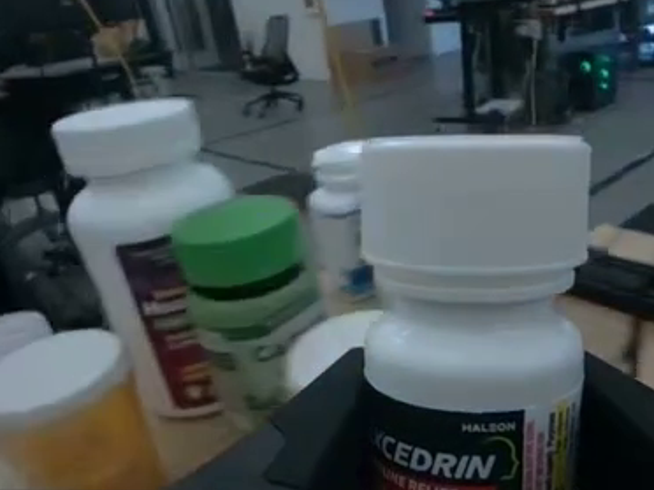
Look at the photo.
Say how far pixel (199, 62) is from the white-capped Excedrin bottle at (468, 360). (Unit: m) Round it.
Answer: 6.7 m
Kindly provide the distance between pixel (547, 36) and pixel (23, 317). (Unit: m) Round it.
Answer: 4.8 m
Let me check the distance from pixel (85, 65) to pixel (449, 389). (Unit: m) Round it.
Answer: 2.9 m
Which one's further back, pixel (628, 109) or pixel (85, 65)?
Answer: Pixel (628, 109)
